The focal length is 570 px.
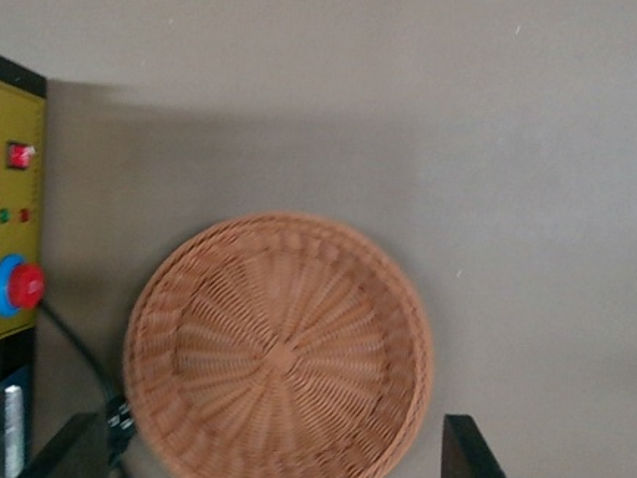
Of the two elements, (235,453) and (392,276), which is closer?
(392,276)

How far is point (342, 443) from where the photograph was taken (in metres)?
0.579

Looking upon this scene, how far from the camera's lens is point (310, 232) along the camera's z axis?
1.768 feet

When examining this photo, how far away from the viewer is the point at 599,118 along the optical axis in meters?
0.581

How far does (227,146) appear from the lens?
589mm

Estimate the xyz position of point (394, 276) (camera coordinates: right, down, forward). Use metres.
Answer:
(0.071, 0.035, 0.533)

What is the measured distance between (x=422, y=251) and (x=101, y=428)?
0.472 metres

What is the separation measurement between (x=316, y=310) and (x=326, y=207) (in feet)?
0.347

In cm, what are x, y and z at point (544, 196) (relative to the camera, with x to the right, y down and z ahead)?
(23.2, -4.3, 58.5)

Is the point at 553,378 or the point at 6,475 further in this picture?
the point at 553,378

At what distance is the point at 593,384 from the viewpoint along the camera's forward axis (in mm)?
593

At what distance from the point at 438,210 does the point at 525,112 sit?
133 millimetres

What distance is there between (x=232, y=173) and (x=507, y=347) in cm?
33.8

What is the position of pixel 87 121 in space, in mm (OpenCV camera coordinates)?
(-239, -121, 591)

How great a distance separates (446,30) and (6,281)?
48.5cm

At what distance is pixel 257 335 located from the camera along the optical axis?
58.0 centimetres

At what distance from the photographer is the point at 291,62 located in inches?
23.02

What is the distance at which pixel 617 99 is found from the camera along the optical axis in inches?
22.83

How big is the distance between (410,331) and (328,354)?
0.092m

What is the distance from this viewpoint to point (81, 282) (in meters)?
0.597

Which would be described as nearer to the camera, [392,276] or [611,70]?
[392,276]
